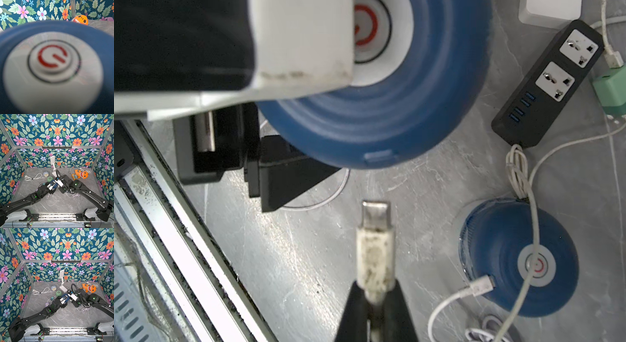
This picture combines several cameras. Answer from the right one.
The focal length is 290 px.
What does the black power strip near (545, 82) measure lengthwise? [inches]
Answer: 6 in
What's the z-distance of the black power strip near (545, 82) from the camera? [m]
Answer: 0.33 m
